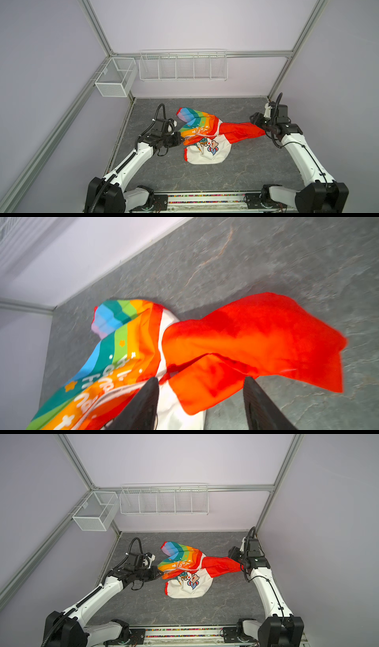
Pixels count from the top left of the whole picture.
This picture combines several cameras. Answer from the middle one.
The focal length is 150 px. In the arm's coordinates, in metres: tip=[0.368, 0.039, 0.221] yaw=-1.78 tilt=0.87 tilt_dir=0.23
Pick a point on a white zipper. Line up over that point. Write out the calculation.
White zipper: pixel (116, 393)
Spot straight below the gripper: (243, 364)
Error right in the picture: about -0.268 m
Error up in the picture: about -0.064 m
Picture right, in the arm's axes = (cos(yaw), sin(yaw)) = (cos(-1.78), sin(-1.78)) = (-0.208, -0.978)
Picture up, in the arm's axes = (-sin(yaw), cos(yaw)) = (0.978, -0.208)
Move = error right * picture right + error up * picture up = -0.268 * (-0.208, -0.978) + (-0.064) * (0.978, -0.208) = (-0.007, 0.275) m
Goal = tip + move = (0.368, 0.039) + (-0.007, 0.275) = (0.361, 0.314) m
Length of the move = sqrt((-0.007)^2 + 0.275^2) = 0.275 m
Lined up already (within 0.02 m)? 0.275 >= 0.02, so no
